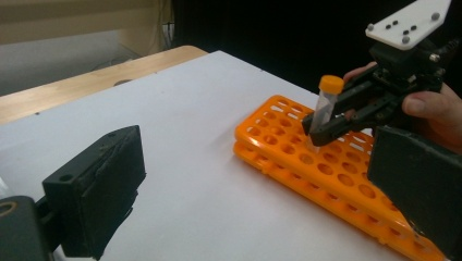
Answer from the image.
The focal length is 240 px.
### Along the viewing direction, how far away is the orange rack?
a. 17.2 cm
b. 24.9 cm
b

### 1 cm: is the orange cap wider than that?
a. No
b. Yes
b

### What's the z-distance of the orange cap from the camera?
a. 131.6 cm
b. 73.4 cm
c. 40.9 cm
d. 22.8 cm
d

